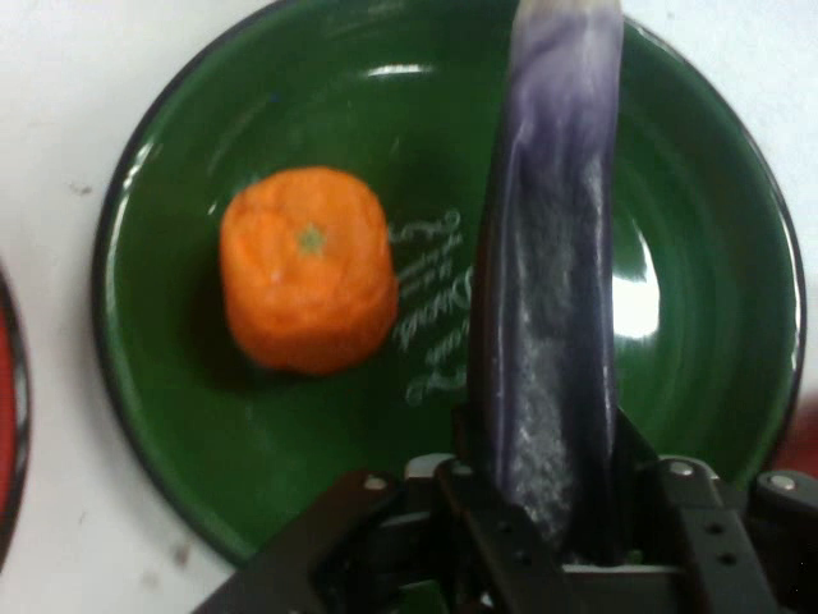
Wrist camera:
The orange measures 5.0 cm across.
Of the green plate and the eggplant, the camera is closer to the eggplant.
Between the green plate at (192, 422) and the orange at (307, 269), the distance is 6.5 cm.
